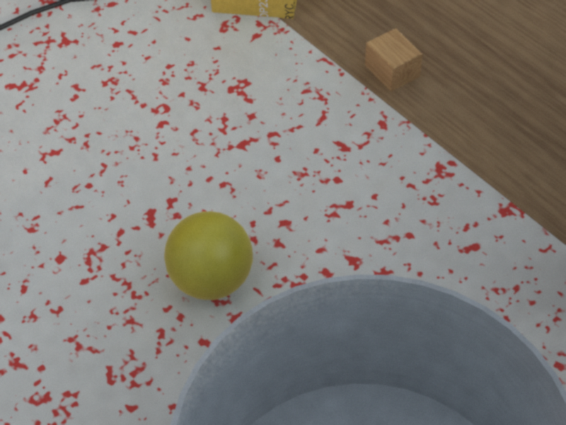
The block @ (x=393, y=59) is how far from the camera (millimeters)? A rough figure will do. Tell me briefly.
It's about 798 millimetres away.

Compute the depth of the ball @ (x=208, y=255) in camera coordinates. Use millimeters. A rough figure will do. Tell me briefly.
665 millimetres from the camera.

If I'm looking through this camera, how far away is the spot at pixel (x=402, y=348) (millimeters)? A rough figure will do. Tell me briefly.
The depth is 625 millimetres.

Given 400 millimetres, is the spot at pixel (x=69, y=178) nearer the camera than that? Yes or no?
No.

